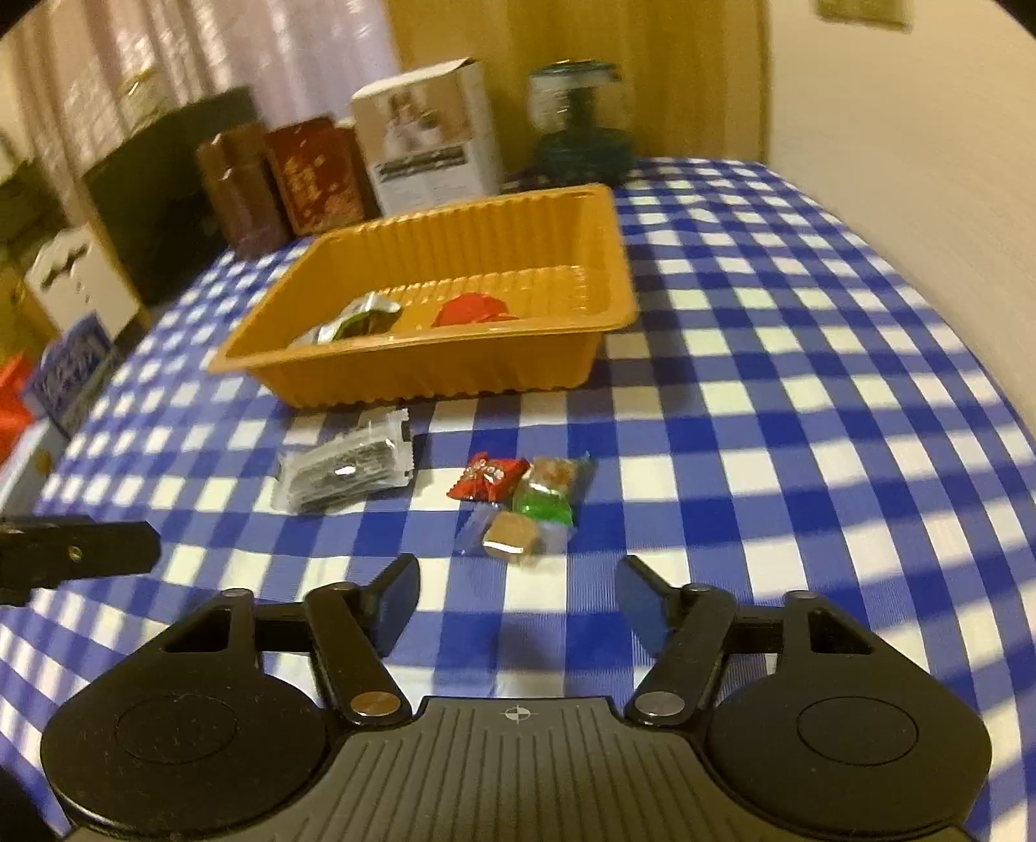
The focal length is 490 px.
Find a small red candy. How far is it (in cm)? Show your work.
Position in the image: (487, 477)
Edges: (485, 502), (491, 458)
Apparent size = √((491 − 485)² + (502 − 458)²) = 44 px
Actual size ≈ 2.2 cm
Depth = focal length × actual size / apparent size = 490 × 2.2 / 44 = 24.5 cm
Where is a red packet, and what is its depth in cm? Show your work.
Position in the image: (473, 308)
Edges: (438, 311), (506, 305)
Apparent size = √((506 − 438)² + (311 − 305)²) = 68 px
Actual size ≈ 4.6 cm
Depth = focal length × actual size / apparent size = 490 × 4.6 / 68 = 33.1 cm
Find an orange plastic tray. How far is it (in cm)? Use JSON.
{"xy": [583, 214], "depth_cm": 36.1}
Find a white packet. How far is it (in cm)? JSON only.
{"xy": [353, 321], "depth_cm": 34.7}
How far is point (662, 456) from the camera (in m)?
0.246
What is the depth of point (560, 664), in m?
0.182
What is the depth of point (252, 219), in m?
0.534
